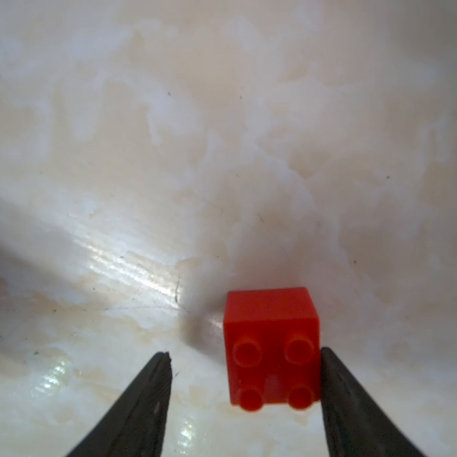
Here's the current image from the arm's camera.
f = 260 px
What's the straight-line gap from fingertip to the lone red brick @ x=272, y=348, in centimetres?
Approximately 1.8 centimetres.
